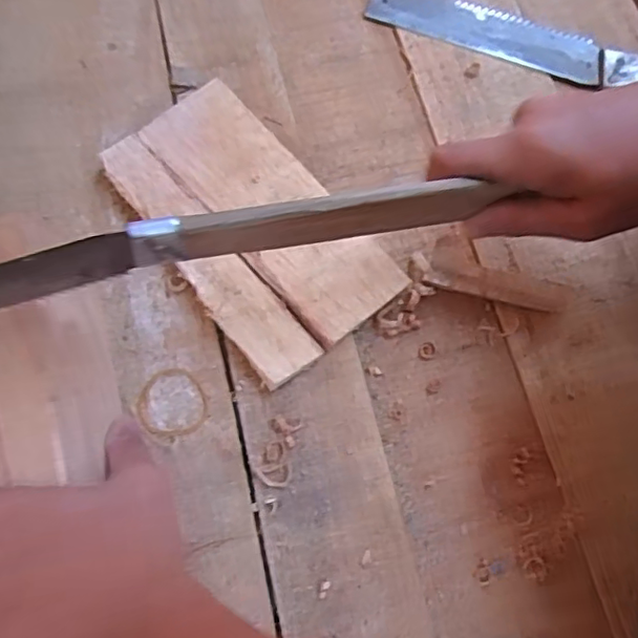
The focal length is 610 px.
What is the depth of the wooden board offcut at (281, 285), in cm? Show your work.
Opposite edges: (161, 113), (343, 338)
Physical span ~ 16.8 cm
Span in the image = sqrt((343 - 161)**2 + (338 - 113)**2) = 289 px
Depth = focal length * physical span / span in the image = 610 * 16.8 / 289 = 35.5 cm
